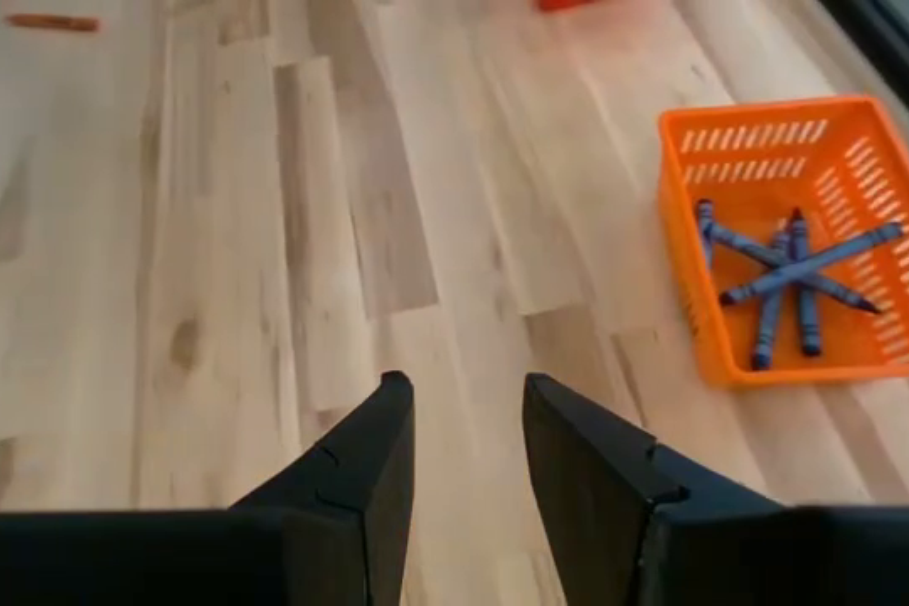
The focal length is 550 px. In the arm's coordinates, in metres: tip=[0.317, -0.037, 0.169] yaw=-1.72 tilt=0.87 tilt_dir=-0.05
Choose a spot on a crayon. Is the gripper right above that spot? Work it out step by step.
Crayon: pixel (798, 270)
Where the gripper would land: (493, 516)
Error right in the image ≈ 0.163 m
Error up in the image ≈ 0.112 m
Image right, in the arm's axes = (cos(yaw), sin(yaw)) = (cos(-1.72), sin(-1.72)) = (-0.149, -0.989)
Image up, in the arm's axes = (-sin(yaw), cos(yaw)) = (0.989, -0.149)
Move = error right × image right + error up × image up = 0.163 × (-0.149, -0.989) + 0.112 × (0.989, -0.149) = (0.086, -0.178) m
Goal = tip + move = (0.317, -0.037) + (0.086, -0.178) = (0.403, -0.215) m
Length of the move = √(0.086² + (-0.178)²) = 0.198 m
Lined up (within 0.02 m)? 0.198 ≥ 0.02, so no
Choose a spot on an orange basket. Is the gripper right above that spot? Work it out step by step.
Orange basket: pixel (810, 154)
Where the gripper would land: (493, 516)
Error right in the image ≈ 0.191 m
Error up in the image ≈ 0.185 m
Image right, in the arm's axes = (cos(yaw), sin(yaw)) = (cos(-1.72), sin(-1.72)) = (-0.149, -0.989)
Image up, in the arm's axes = (-sin(yaw), cos(yaw)) = (0.989, -0.149)
Move = error right × image right + error up × image up = 0.191 × (-0.149, -0.989) + 0.185 × (0.989, -0.149) = (0.155, -0.216) m
Goal = tip + move = (0.317, -0.037) + (0.155, -0.216) = (0.472, -0.253) m
Length of the move = √(0.155² + (-0.216)²) = 0.266 m
Lined up (within 0.02 m)? 0.266 ≥ 0.02, so no
